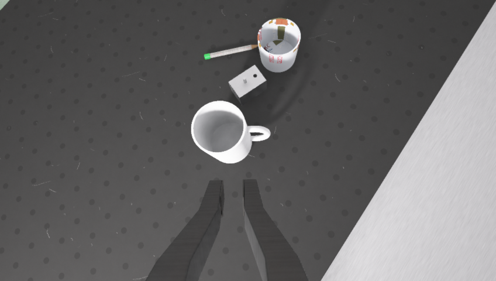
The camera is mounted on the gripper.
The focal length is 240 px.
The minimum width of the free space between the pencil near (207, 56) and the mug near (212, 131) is 145 millimetres.
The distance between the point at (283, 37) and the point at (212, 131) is 241 millimetres.
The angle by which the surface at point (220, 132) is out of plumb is 90°.
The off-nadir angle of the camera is 13°.
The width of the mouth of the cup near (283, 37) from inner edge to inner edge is 73 millimetres.
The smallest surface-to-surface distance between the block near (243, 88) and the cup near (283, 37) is 22 millimetres.
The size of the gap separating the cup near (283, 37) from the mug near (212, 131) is 124 millimetres.
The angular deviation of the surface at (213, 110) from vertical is 0°.
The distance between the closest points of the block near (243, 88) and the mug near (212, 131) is 36 millimetres.
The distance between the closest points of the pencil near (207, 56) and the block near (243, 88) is 57 millimetres.
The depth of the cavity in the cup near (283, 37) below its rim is 60 millimetres.
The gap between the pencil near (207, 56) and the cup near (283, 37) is 8 millimetres.
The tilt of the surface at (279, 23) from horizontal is 89°.
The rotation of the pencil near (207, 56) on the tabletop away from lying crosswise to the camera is 10°.
